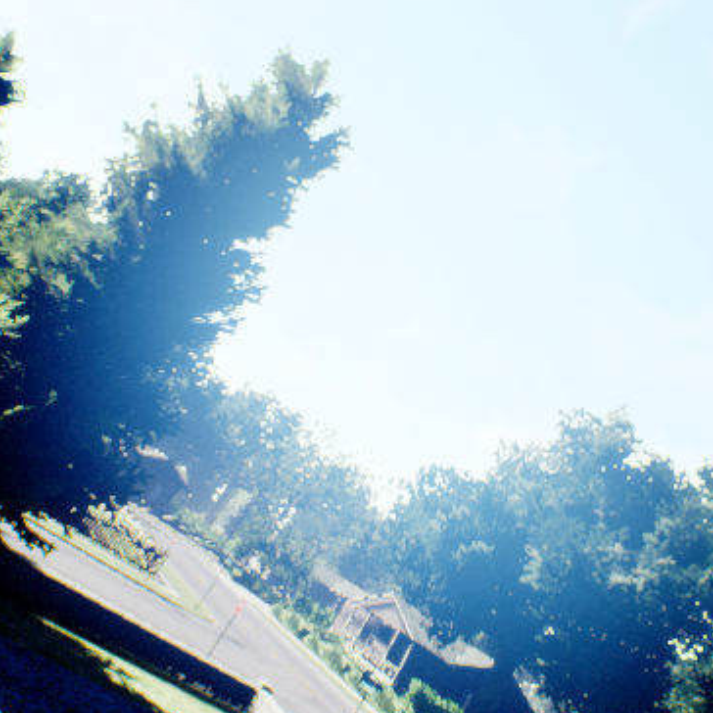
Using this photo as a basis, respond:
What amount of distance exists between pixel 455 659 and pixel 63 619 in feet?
146

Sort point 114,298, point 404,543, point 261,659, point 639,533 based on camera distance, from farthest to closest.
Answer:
point 404,543 → point 639,533 → point 261,659 → point 114,298

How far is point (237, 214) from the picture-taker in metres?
18.1

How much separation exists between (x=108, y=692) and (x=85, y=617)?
3.55 metres

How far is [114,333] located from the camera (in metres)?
16.3

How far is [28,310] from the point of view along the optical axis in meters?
16.0

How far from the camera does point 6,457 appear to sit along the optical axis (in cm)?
1522

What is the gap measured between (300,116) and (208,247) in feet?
15.3

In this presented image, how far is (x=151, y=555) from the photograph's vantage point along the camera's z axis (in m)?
36.1

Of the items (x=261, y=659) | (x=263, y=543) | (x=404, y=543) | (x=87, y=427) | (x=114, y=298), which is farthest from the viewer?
(x=263, y=543)

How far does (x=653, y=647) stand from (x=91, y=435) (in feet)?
99.9

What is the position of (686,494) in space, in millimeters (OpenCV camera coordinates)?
(22171, 9165, 40131)

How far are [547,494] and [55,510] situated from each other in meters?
32.2

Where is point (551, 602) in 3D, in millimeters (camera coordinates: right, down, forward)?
(10627, 13085, 33553)

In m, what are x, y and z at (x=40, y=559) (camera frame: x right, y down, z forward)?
(-10.21, 6.56, 22.74)

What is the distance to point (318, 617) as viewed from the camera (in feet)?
233

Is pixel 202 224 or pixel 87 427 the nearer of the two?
pixel 87 427

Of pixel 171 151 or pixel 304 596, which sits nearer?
pixel 171 151

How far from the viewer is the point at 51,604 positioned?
57.6ft

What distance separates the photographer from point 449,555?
38293mm

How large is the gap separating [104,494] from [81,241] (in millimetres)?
6102

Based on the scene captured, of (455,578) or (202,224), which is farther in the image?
(455,578)

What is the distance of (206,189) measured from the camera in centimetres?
1788
